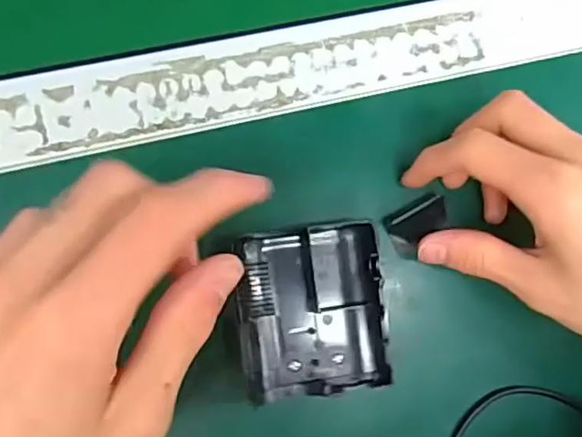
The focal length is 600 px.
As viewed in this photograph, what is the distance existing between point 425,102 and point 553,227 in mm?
105

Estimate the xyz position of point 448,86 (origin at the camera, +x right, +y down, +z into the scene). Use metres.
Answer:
(0.084, -0.069, 0.317)

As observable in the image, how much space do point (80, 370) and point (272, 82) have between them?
0.597ft

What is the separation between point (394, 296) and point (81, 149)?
16.9 centimetres

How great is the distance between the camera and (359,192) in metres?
0.31

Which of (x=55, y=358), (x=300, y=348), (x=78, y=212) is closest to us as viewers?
(x=55, y=358)

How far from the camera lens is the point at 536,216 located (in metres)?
0.24

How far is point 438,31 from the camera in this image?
31.8 cm

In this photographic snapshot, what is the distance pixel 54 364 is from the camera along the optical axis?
16.8cm

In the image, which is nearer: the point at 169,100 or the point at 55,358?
the point at 55,358

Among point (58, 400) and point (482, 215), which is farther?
point (482, 215)

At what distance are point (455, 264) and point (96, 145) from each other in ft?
0.59

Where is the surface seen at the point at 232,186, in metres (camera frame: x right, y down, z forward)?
(-0.018, -0.010, 0.204)

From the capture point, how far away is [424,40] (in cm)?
31.6

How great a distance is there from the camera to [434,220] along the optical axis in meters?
0.31

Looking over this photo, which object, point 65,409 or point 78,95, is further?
point 78,95

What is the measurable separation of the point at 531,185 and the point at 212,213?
0.440 ft

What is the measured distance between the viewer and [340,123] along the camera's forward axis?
1.021 feet

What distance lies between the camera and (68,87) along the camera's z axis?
11.74 inches

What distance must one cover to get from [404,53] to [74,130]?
0.17m

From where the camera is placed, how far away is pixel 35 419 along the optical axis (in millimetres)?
170

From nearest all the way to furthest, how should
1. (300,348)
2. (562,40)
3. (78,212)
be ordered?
(78,212) → (300,348) → (562,40)

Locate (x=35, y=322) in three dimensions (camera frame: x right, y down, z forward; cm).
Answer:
(-6.9, 2.9, 17.0)
